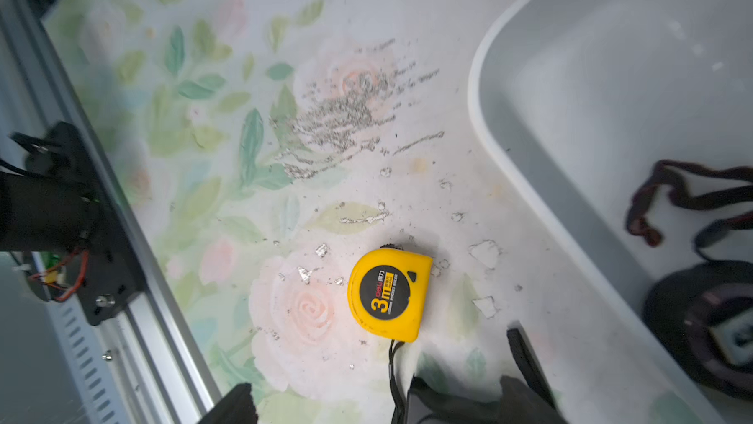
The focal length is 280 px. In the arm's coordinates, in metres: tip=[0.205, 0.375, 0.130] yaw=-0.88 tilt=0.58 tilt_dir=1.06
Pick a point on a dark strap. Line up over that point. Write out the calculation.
Dark strap: pixel (695, 197)
Going straight down, the gripper lands at: (404, 324)
Gap right in the image ≈ 0.178 m
Gap up in the image ≈ 0.080 m
Image right, in the arm's axes = (cos(yaw), sin(yaw)) = (cos(-0.88), sin(-0.88)) = (0.637, -0.771)
Image up, in the arm's axes = (-sin(yaw), cos(yaw)) = (0.771, 0.637)
Move = gap right × image right + gap up × image up = 0.178 × (0.637, -0.771) + 0.080 × (0.771, 0.637) = (0.175, -0.086) m
Target = tip + move = (0.205, 0.375) + (0.175, -0.086) = (0.380, 0.289) m
Distance to move = √(0.175² + (-0.086)²) = 0.195 m
Lined up before the move (within 0.02 m)? 0.195 ≥ 0.02, so no
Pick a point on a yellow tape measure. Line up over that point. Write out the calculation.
Yellow tape measure: pixel (389, 295)
Going straight down, the gripper lands at: (404, 324)
Gap right in the image ≈ -0.010 m
Gap up in the image ≈ 0.018 m
Image right, in the arm's axes = (cos(yaw), sin(yaw)) = (cos(-0.88), sin(-0.88)) = (0.637, -0.771)
Image up, in the arm's axes = (-sin(yaw), cos(yaw)) = (0.771, 0.637)
Move = gap right × image right + gap up × image up = -0.010 × (0.637, -0.771) + 0.018 × (0.771, 0.637) = (0.008, 0.019) m
Target = tip + move = (0.205, 0.375) + (0.008, 0.019) = (0.213, 0.394) m
Distance to move = √(0.008² + 0.019²) = 0.021 m
Lined up before the move (within 0.02 m)? 0.021 ≥ 0.02, so no
